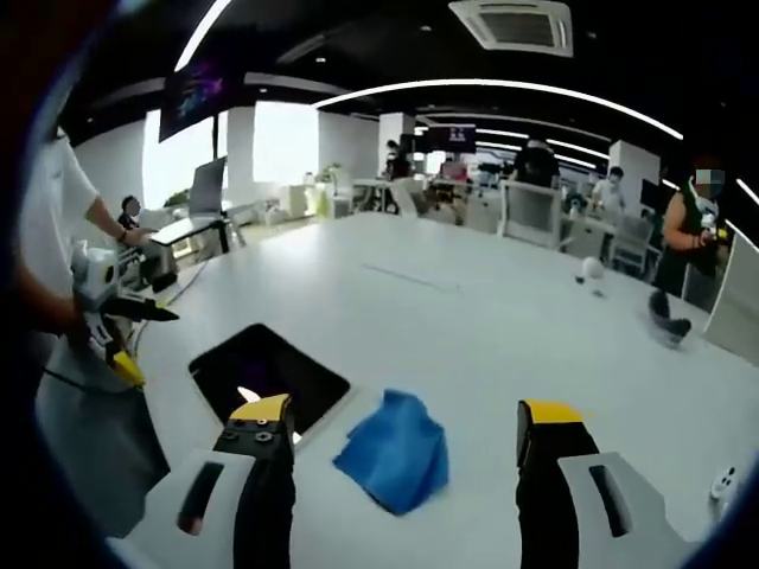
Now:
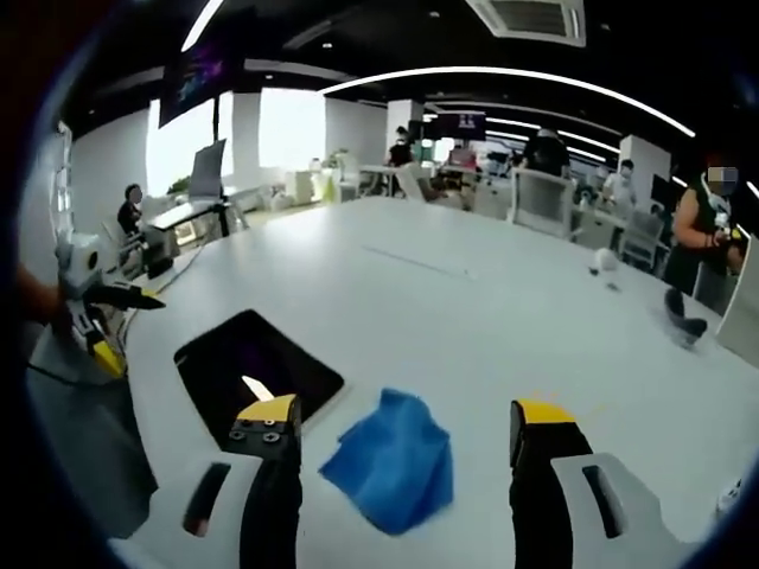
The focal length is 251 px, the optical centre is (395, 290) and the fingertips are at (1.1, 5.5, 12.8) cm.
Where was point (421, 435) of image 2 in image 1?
[419, 429]
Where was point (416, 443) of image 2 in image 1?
[415, 436]
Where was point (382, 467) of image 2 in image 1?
[386, 458]
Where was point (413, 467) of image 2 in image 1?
[413, 457]
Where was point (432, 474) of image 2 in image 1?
[430, 462]
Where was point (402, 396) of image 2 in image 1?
[402, 396]
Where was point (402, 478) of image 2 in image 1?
[404, 466]
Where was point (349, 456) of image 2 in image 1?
[357, 450]
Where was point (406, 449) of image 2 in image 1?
[406, 442]
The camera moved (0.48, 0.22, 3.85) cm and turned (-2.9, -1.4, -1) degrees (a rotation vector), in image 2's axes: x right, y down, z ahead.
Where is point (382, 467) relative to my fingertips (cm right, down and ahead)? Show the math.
In image 1: (386, 458)
Lens distortion: too large to triangulate
Depth ≈ 16.3 cm
Right of the camera ≈ -1.1 cm
Down from the camera ≈ 14.1 cm
From the fingertips = (right, down, depth) − fingertips = (-1.1, 14.1, 16.3) − (1.1, 5.5, 12.8) = (-2.2, 8.6, 3.5) cm
Between the fingers? no
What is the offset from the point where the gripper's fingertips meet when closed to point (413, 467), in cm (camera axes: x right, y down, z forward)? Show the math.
In image 1: (413, 457)
Lens distortion: too large to triangulate
Depth ≈ 16.1 cm
Right of the camera ≈ 1.4 cm
Down from the camera ≈ 13.9 cm
From the fingertips = (right, down, depth) − fingertips = (1.4, 13.9, 16.1) − (1.1, 5.5, 12.8) = (0.3, 8.4, 3.3) cm
Between the fingers? no
